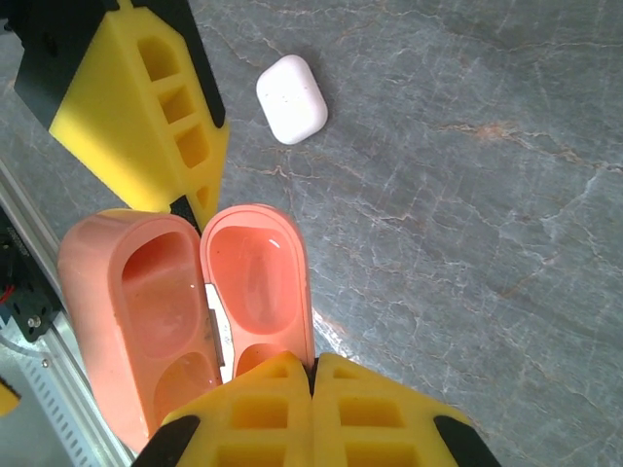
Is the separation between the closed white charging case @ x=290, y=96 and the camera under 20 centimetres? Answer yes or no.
No.
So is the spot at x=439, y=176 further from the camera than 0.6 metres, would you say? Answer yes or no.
No.
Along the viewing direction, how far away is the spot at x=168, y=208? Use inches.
Depth: 4.2 inches.
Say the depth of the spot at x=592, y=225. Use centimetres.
21.4 centimetres or so.
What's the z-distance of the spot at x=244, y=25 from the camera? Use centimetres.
About 30.5 centimetres from the camera.
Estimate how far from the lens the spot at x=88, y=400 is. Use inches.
I'd say 15.7 inches.
